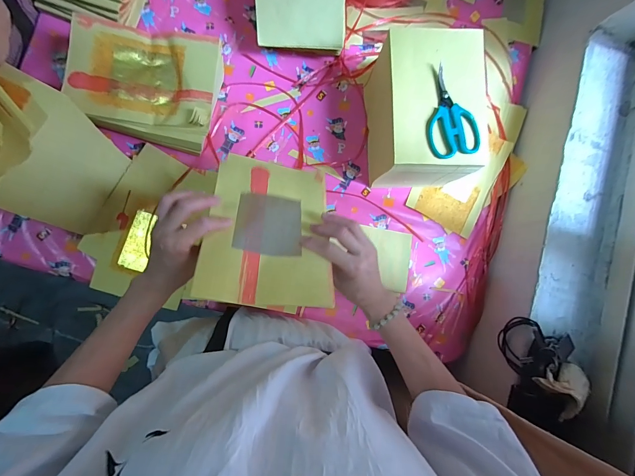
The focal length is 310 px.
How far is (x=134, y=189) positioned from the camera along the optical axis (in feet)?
1.913

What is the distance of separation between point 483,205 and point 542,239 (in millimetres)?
143

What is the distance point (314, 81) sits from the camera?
0.649 metres

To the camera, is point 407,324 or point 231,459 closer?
point 231,459

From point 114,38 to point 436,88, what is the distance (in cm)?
53.1

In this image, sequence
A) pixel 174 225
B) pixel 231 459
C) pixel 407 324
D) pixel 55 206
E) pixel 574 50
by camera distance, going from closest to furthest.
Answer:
pixel 231 459 → pixel 174 225 → pixel 407 324 → pixel 55 206 → pixel 574 50

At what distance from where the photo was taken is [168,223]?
360 millimetres

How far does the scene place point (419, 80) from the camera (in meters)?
0.513

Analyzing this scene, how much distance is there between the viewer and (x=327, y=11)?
0.573m

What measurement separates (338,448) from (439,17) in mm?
833

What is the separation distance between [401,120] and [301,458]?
472 millimetres

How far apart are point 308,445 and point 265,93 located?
61.4 cm

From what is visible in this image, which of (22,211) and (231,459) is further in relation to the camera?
(22,211)

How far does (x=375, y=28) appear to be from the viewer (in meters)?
0.651

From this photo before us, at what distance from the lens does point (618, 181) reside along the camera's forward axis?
564 millimetres

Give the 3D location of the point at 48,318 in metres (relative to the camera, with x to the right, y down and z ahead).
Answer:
(-1.075, 0.322, 1.238)

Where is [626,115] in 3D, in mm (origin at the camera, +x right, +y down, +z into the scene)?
(584, -231, 586)

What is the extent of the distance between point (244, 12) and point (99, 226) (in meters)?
0.514

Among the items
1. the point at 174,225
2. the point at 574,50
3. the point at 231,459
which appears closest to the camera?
the point at 231,459

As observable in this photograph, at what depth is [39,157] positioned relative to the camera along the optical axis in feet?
1.321

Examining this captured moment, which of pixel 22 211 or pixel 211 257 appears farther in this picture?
pixel 22 211

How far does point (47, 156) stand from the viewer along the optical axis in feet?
1.357

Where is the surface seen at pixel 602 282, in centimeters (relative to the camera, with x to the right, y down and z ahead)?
(49.4, 7.6, 53.7)
